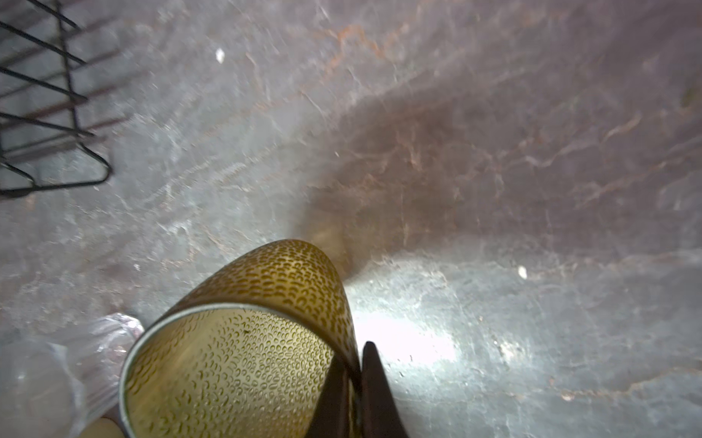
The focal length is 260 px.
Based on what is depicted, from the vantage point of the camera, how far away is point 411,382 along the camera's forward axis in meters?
0.162

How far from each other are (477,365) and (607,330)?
0.064 meters

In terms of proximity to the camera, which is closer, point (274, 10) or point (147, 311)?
point (274, 10)

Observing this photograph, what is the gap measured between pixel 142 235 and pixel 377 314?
0.211 metres

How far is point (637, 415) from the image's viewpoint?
0.128 m

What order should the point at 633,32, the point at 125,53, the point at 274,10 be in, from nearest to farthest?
the point at 633,32, the point at 274,10, the point at 125,53

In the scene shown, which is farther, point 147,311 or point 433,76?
point 147,311

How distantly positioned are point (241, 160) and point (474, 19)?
6.47 inches

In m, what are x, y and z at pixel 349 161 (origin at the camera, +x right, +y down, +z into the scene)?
(-0.001, -0.034, 0.161)

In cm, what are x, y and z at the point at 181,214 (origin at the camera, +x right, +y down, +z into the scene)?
(-13.7, -0.4, 20.7)

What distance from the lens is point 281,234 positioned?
180mm

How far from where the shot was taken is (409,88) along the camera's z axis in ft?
0.479

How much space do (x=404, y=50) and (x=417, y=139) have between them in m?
0.048

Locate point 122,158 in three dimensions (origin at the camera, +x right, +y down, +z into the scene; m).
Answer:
(-0.198, -0.049, 0.221)

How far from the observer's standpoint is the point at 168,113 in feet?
0.660

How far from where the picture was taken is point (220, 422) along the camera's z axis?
0.312 feet

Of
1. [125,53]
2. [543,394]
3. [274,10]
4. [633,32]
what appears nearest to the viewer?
[633,32]

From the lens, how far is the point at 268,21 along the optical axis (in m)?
0.169

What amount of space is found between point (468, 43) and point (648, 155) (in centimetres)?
9.8

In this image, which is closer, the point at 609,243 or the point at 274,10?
the point at 609,243

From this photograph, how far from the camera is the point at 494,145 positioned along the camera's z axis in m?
0.136

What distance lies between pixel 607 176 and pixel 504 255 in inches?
2.26

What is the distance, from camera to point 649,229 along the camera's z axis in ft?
0.394
